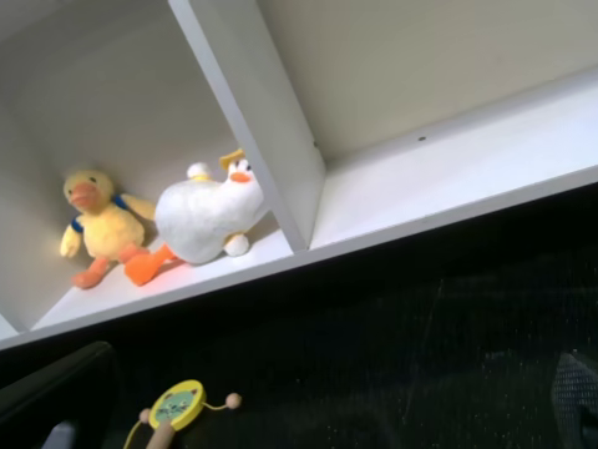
The yellow duck plush lies roughly 420 mm from the fingertips.
